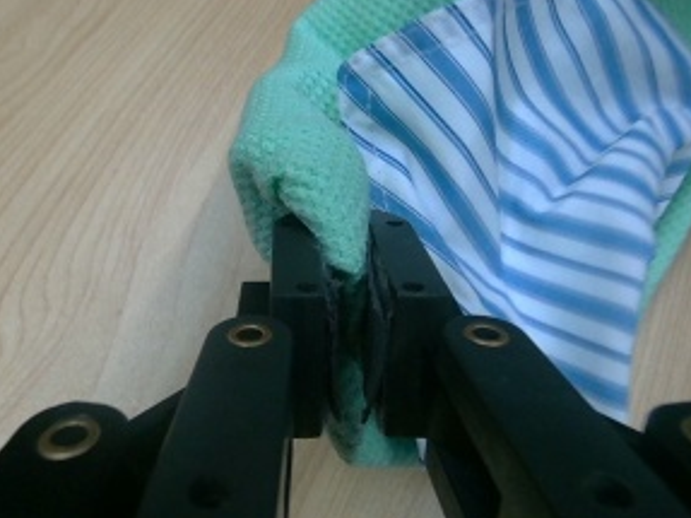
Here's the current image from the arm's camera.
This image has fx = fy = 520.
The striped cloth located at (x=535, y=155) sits 0.152 meters from the camera.
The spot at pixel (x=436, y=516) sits 0.138 meters from the camera.
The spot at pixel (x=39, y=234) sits 0.164 meters from the camera.
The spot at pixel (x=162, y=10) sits 0.210 meters from the camera.
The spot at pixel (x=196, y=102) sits 0.191 meters from the camera.
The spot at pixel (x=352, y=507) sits 0.137 meters from the camera.
